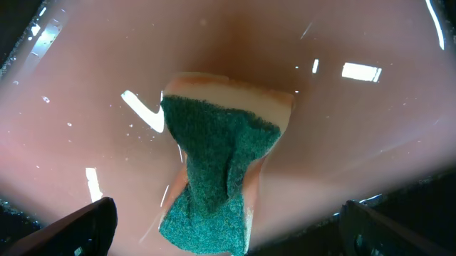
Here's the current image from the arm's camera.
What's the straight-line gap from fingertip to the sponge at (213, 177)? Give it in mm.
15 millimeters
